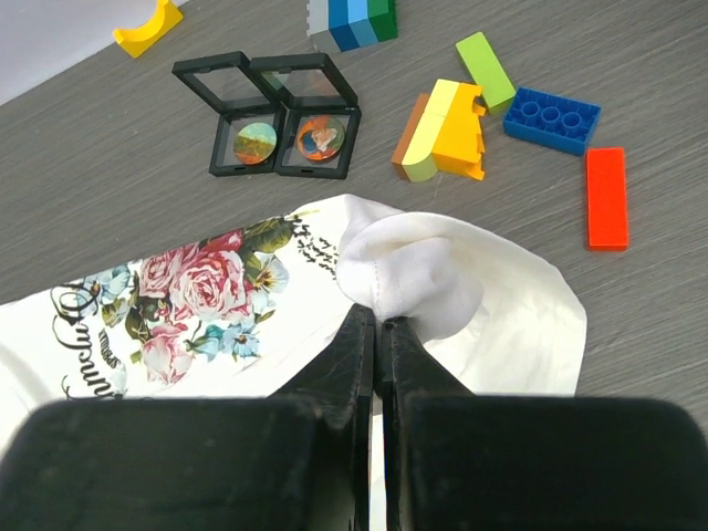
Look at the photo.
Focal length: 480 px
Let me know the length of the blue block seen at column 551, row 121. [m] Roughly is fine. Leave out the unit. 0.06
Could you tell me the width of the blue block seen at column 551, row 121, in m? Roughly is fine. Leave out the unit. 0.04
I'd like the distance from the camera to the red block seen at column 606, row 199. [m] Roughly is fine. Leave out the unit. 0.34
How much distance separates the camera from the blue block seen at column 551, row 121, in m? Roughly is fine. Leave out the unit. 0.37
Does the red block seen at column 606, row 199 stretch wider than 0.053 metres? no
